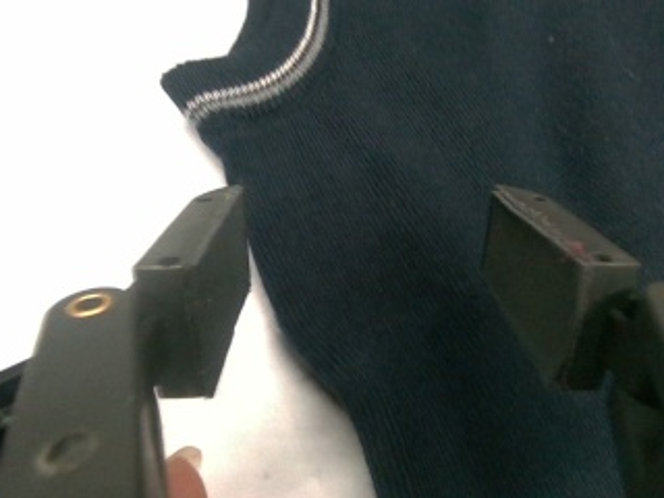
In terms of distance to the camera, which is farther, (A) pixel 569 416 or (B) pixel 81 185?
(B) pixel 81 185

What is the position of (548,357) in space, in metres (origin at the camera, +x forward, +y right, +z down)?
(0.085, 0.042, 0.021)

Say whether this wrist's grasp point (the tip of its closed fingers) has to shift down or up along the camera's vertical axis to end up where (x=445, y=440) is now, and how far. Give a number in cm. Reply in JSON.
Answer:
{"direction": "down", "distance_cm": 5.0}

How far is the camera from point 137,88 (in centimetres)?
16.4

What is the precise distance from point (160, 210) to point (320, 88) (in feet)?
0.223

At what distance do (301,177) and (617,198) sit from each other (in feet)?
0.324

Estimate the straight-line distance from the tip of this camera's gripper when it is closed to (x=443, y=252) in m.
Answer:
0.029

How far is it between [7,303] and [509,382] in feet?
0.443

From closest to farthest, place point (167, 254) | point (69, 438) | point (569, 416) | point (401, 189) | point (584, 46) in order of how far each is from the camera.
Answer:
point (69, 438)
point (167, 254)
point (569, 416)
point (401, 189)
point (584, 46)

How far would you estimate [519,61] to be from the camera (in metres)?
0.167

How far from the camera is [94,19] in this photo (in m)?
0.181

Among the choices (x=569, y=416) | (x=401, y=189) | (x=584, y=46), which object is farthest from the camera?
(x=584, y=46)

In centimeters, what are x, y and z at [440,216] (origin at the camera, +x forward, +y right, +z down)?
(12.8, 3.1, -0.9)

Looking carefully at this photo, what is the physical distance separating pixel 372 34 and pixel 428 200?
0.258ft

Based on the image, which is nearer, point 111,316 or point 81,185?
point 111,316

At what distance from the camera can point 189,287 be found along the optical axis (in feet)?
0.247

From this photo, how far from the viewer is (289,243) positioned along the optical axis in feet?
0.421

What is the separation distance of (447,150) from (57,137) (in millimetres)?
129

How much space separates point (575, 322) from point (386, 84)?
11.1 centimetres

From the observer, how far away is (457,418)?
0.107 m

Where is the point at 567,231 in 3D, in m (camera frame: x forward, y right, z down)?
(0.086, 0.046, -0.003)

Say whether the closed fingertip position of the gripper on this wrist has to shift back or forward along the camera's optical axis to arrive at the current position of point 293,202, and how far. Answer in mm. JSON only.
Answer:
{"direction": "forward", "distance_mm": 26}

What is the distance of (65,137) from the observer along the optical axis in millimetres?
152

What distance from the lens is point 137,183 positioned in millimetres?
145

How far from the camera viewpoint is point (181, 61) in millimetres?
171

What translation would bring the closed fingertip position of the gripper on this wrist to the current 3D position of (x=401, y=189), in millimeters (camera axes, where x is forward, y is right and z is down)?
(24, 13, -13)

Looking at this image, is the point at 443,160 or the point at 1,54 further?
the point at 1,54
